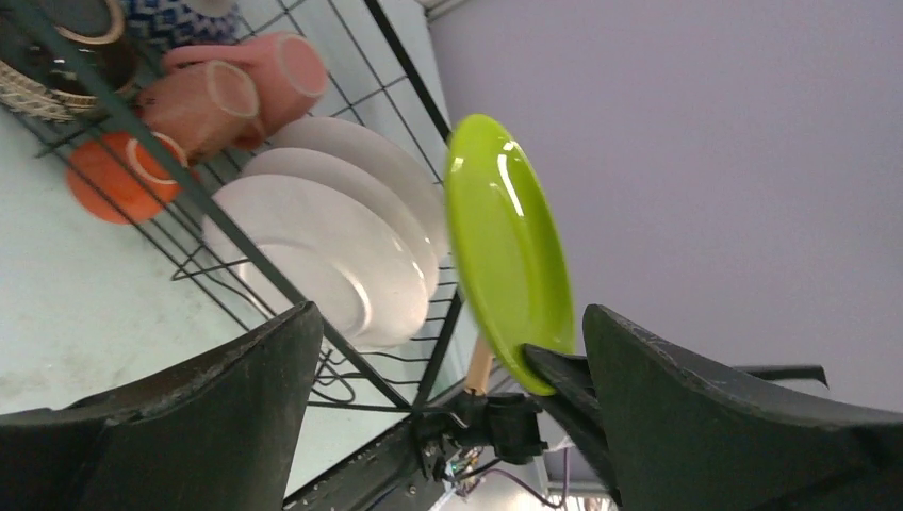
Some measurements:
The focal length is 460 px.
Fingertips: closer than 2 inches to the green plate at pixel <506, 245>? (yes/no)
no
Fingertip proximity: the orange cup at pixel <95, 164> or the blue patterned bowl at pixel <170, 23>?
Closer one's the orange cup.
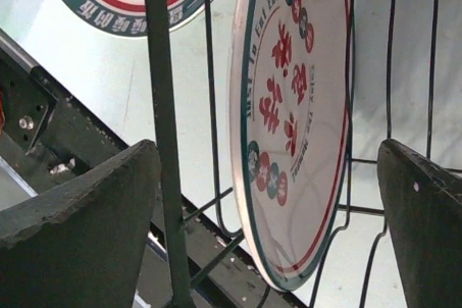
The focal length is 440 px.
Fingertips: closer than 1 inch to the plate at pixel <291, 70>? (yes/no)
no
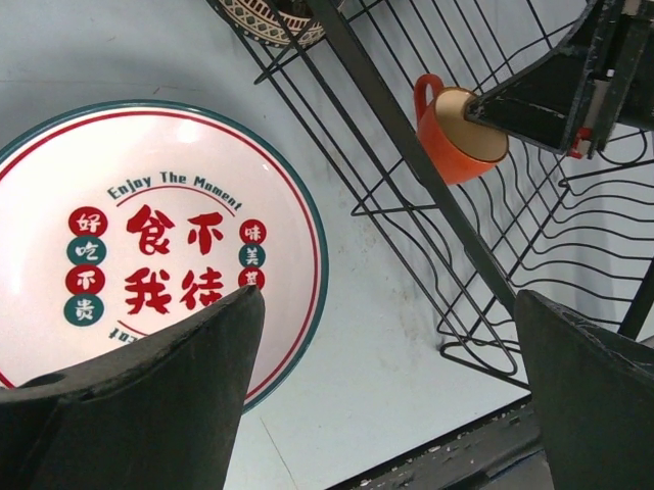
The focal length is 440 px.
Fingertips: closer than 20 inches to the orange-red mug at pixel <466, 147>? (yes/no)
yes
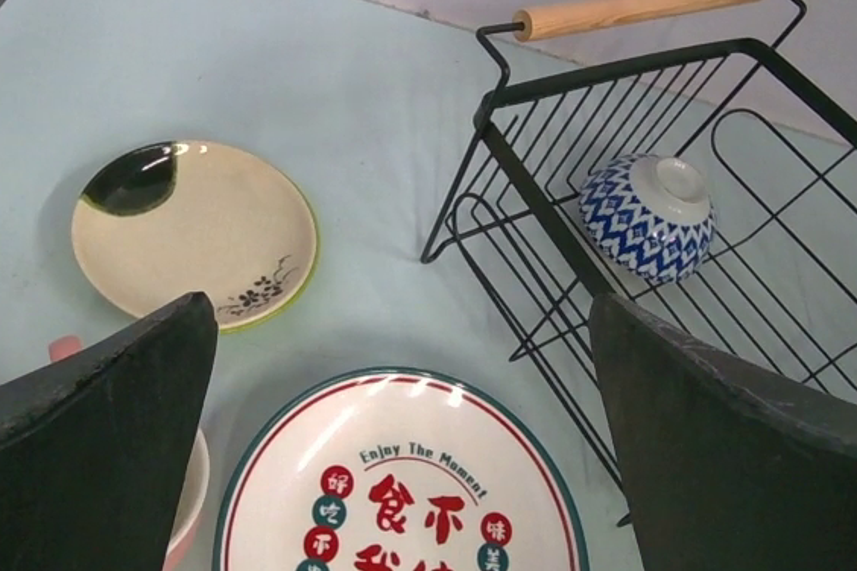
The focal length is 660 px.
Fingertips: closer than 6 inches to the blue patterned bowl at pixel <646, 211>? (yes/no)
no
